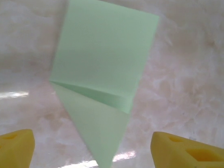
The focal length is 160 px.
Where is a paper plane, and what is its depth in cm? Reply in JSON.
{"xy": [102, 50], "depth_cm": 18.7}
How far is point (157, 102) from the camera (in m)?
0.219
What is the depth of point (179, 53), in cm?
23.2
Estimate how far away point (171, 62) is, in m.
0.228
